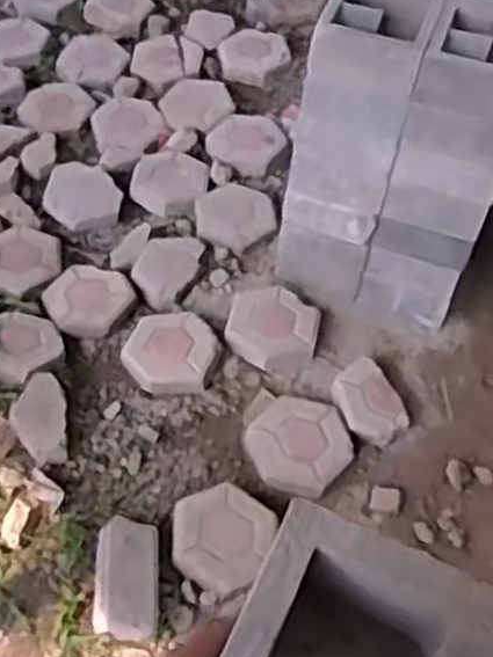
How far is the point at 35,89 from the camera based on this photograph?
2492 millimetres

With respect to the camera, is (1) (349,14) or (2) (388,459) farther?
(2) (388,459)

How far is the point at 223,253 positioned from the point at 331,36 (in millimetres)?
680

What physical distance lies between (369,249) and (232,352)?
38.2cm

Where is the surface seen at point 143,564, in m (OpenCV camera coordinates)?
(-0.193, 0.440, 1.602)

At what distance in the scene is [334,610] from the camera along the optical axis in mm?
494

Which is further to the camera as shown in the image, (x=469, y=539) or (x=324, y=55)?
(x=469, y=539)

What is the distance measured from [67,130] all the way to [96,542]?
1.294 meters

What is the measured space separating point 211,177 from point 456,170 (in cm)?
76.9

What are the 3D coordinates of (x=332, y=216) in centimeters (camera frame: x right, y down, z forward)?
(18.2, -24.5, 191.7)

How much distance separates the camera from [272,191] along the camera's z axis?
2.302m

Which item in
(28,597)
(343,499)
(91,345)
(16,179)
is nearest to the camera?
(28,597)

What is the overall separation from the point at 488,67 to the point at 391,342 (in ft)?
2.236

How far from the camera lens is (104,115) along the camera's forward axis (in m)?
2.472

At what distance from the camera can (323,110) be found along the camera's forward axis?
170.4 centimetres

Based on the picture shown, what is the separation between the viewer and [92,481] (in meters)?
1.726

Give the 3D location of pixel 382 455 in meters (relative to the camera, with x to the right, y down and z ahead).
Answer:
(0.281, 0.268, 1.873)

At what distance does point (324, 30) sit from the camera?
63.78 inches

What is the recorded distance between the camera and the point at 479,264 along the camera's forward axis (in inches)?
87.62

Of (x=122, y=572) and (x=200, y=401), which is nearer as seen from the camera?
(x=122, y=572)

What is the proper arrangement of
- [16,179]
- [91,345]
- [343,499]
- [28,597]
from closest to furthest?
[28,597] → [343,499] → [91,345] → [16,179]

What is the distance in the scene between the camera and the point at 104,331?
1.991 meters

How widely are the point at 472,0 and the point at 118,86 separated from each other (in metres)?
1.173
